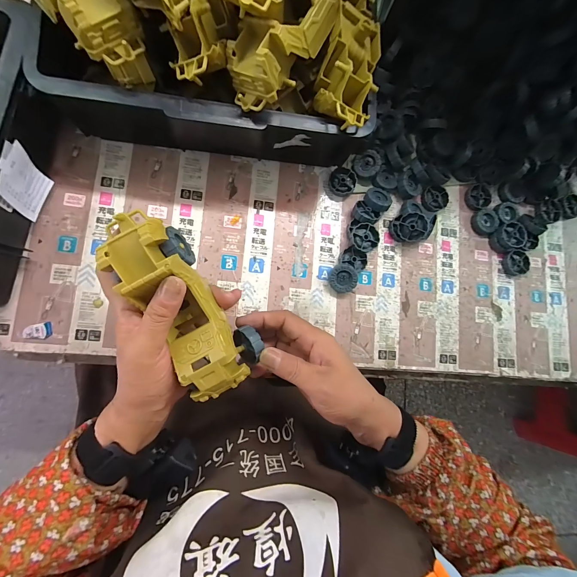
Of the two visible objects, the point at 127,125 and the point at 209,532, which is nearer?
the point at 209,532

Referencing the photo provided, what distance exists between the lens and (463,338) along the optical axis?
1.335 feet

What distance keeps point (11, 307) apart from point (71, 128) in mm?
226

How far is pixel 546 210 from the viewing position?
0.439 metres

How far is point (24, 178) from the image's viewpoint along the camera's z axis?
0.974ft

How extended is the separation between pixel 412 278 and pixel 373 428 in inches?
9.04

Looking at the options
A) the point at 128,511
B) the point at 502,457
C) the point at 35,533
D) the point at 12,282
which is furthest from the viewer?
the point at 502,457

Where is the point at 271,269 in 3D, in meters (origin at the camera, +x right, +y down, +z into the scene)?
(-0.024, -0.026, 0.376)

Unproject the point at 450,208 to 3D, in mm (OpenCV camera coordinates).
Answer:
(249, -123, 427)

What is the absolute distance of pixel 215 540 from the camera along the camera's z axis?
213 millimetres

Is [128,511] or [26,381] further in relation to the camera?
[26,381]

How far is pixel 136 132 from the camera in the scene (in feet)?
1.171

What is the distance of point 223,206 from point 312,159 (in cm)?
14.2

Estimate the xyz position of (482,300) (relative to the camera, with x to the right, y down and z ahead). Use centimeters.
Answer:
(29.2, 1.8, 41.8)

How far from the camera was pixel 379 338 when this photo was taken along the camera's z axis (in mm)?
389

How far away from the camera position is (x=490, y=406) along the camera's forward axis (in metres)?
1.076

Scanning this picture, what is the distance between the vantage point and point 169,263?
0.707 ft

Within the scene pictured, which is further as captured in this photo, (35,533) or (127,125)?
(127,125)

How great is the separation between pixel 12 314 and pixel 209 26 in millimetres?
370

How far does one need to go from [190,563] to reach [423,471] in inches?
8.49

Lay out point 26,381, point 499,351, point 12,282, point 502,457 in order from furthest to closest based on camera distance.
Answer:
point 502,457 → point 26,381 → point 499,351 → point 12,282

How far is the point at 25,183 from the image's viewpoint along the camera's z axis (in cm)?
29.9

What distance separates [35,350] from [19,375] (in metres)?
0.896
